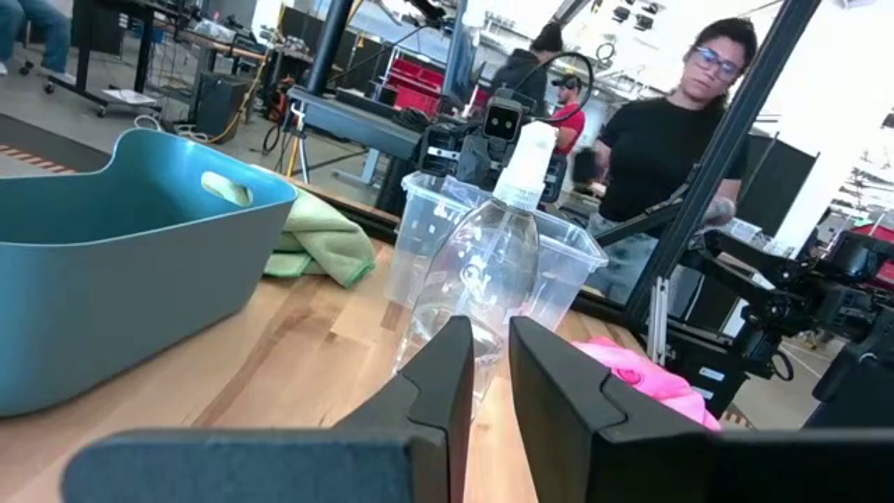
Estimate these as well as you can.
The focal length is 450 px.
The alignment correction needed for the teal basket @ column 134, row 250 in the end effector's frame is 186 mm left and 27 mm down.
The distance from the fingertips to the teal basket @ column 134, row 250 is 233 mm.
